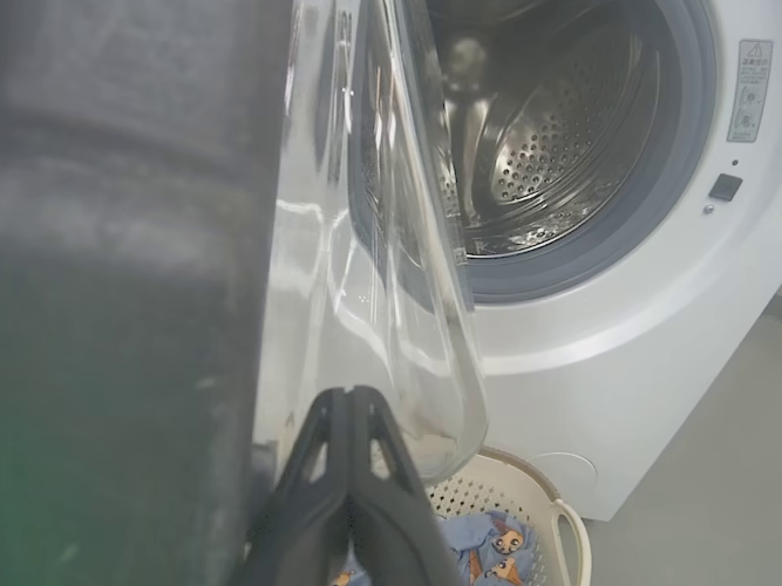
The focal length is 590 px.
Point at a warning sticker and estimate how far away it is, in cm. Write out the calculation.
Position in the image: (753, 74)
Endpoints: (744, 142), (757, 39)
Size in pixels = √((757 - 744)² + (142 - 39)²) = 104 px
Physical size ≈ 7.9 cm
Depth = focal length × physical size / size in pixels = 590 × 7.9 / 104 = 44.8 cm
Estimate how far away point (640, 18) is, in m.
0.43
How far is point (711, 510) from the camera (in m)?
0.79
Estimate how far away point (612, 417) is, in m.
0.63
